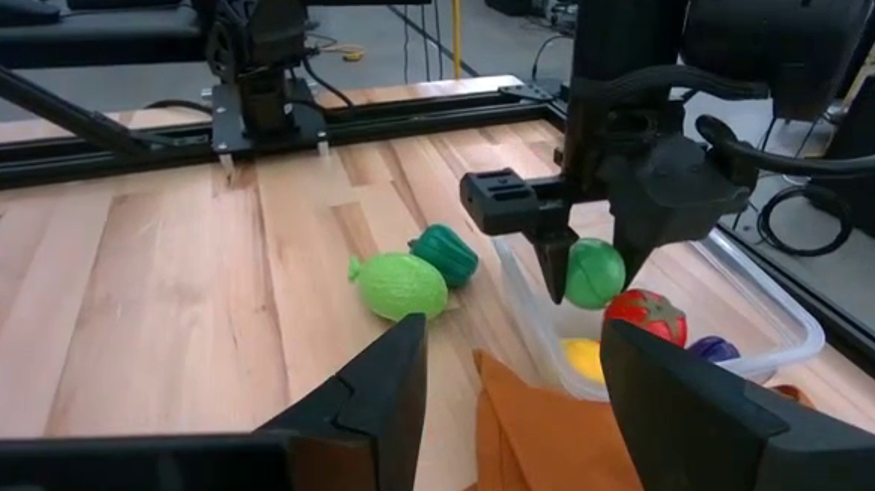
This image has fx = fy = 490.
Query: Before approaching the orange cloth located at (555, 470), how far must I move horizontally and vertically to be lined up in centimetres? Format: JSON Use signs: + is right and up.
Result: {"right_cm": 3.3, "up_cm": -12.3}
Query: Align with the green ball located at (596, 265): left or right? Format: JSON
Result: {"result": "right"}
Query: fingertips to the orange cloth located at (555, 470), forward component along the approach axis only in centimetres? Format: JSON
Result: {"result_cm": 8.7}
